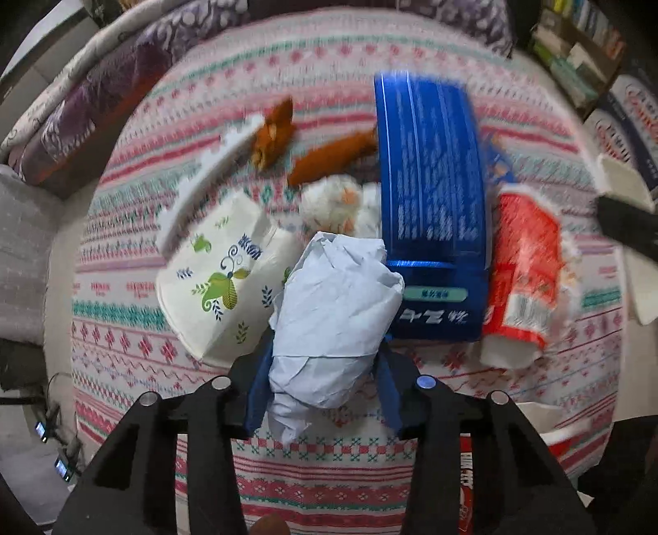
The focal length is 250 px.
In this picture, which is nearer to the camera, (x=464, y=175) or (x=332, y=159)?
(x=464, y=175)

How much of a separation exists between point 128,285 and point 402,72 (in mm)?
336

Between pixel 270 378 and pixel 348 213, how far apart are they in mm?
88

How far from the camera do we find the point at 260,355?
3.68 inches

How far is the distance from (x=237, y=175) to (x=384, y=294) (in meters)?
0.16

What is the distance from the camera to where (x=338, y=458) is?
0.428ft

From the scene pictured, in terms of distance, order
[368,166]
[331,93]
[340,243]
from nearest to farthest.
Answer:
[340,243] → [368,166] → [331,93]

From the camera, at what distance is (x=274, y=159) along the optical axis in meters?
0.18

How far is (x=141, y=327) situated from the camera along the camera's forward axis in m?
0.17

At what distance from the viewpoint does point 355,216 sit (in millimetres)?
128

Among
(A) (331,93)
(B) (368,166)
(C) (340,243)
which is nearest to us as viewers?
(C) (340,243)

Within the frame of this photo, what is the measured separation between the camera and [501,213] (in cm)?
11.1

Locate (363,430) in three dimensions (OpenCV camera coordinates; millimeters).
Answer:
(24, 97, 133)

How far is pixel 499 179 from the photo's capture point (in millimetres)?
133

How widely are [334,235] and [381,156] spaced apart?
49 millimetres

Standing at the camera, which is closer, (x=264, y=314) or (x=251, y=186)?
(x=264, y=314)

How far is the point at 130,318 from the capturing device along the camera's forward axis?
171 millimetres

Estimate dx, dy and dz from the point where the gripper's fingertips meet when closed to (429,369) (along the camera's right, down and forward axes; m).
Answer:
(0.064, 0.023, 0.006)

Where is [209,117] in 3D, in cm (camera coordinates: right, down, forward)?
(-12.1, -16.3, 20.9)

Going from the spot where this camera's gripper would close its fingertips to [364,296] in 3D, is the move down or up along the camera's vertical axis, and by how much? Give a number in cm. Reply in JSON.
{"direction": "up", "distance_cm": 2.6}

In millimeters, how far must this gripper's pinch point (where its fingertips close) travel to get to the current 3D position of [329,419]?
56

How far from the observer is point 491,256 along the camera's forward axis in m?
0.11

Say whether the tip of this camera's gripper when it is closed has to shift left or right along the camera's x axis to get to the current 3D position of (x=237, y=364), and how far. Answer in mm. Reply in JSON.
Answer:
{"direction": "left", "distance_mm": 33}

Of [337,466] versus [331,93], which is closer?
[337,466]

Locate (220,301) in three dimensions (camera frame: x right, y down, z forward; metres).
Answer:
(-0.051, 0.014, 0.115)

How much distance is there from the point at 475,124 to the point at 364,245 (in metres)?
0.09

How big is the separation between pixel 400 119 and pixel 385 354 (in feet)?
0.38
